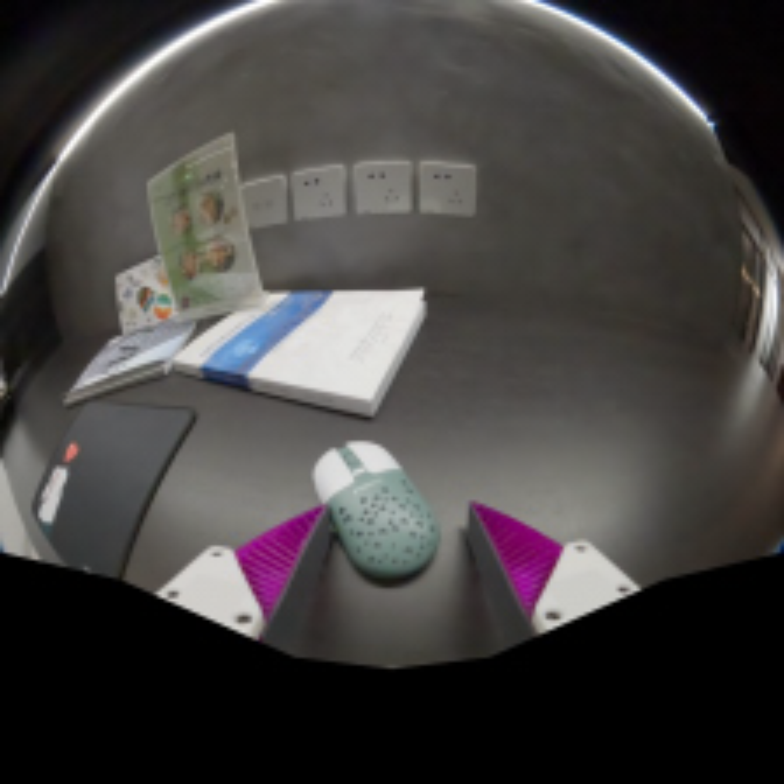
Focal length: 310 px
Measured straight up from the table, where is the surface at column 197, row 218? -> about 19 centimeters
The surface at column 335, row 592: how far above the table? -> about 0 centimeters
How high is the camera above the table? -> about 19 centimeters
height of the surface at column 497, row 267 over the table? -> about 6 centimeters
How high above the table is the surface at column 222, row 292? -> about 5 centimeters
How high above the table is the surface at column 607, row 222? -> about 19 centimeters
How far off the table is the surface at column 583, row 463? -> about 0 centimeters
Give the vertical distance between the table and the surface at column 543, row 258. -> about 9 centimeters
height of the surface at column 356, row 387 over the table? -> about 2 centimeters
